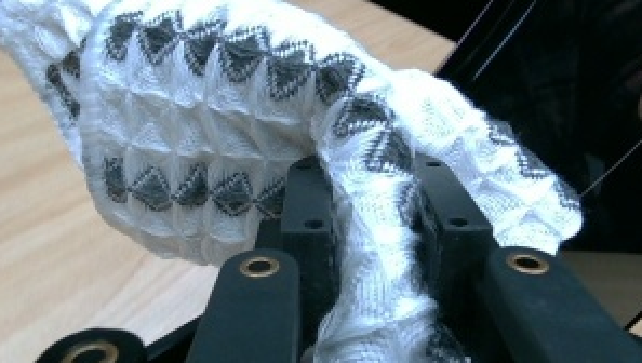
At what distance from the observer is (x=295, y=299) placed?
6.6cm

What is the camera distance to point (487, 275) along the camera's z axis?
0.07m

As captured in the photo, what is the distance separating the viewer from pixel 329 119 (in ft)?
0.32

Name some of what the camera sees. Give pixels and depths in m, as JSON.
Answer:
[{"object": "cloth", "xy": [368, 212], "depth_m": 0.088}]

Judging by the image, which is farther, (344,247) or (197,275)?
(197,275)

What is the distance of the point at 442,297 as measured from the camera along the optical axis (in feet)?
0.27

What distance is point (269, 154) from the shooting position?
10.7 centimetres

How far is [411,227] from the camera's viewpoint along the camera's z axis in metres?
0.09

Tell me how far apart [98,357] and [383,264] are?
0.153 feet

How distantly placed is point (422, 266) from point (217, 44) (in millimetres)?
62

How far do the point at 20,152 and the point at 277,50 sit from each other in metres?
0.27

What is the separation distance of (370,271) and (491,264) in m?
0.02

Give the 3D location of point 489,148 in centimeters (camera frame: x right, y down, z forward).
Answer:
(3.6, -0.7, 10.1)

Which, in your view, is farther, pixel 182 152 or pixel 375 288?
pixel 182 152

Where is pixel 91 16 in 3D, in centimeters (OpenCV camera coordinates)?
(-5.2, -3.7, 10.9)

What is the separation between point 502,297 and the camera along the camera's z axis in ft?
0.22

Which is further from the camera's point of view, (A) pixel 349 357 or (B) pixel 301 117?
(B) pixel 301 117

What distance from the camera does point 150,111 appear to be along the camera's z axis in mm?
106
